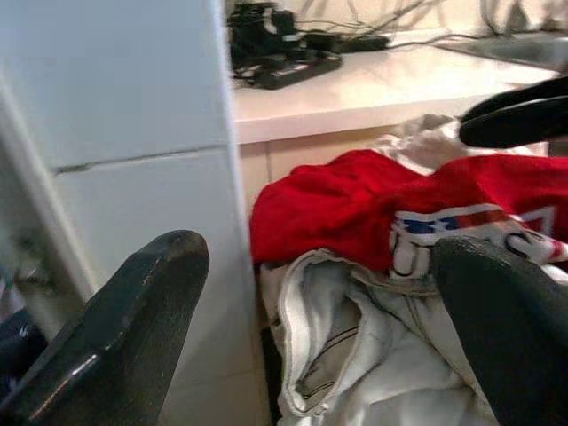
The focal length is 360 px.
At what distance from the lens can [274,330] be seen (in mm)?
316

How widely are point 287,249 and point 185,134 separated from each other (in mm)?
150

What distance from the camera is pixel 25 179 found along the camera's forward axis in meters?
0.213

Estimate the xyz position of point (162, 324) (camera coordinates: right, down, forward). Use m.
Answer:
(-0.025, 0.022, 0.073)

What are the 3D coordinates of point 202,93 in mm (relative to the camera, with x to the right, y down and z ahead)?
(-55, -78, 232)

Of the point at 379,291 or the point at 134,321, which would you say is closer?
the point at 134,321

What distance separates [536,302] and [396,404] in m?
0.244

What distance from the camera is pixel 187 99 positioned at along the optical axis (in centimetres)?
23.1

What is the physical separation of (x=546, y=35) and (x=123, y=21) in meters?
1.174

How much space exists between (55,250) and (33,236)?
16 millimetres

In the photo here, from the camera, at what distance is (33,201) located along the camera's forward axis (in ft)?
0.725

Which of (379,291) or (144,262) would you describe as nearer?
(144,262)

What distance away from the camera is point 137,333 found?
0.204 feet

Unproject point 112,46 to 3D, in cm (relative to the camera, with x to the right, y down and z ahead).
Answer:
(-9.9, -9.5, 20.1)

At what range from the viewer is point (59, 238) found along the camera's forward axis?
0.787ft

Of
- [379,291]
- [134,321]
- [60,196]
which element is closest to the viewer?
[134,321]

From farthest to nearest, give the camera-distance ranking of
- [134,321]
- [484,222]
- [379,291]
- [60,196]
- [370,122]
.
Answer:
[370,122] → [379,291] → [484,222] → [60,196] → [134,321]

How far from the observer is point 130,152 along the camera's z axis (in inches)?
9.26

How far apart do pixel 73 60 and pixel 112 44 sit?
23mm

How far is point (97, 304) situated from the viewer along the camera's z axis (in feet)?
0.209

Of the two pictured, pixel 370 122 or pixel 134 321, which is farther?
pixel 370 122

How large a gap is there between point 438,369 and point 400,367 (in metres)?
0.029

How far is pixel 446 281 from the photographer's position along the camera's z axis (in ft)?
0.313
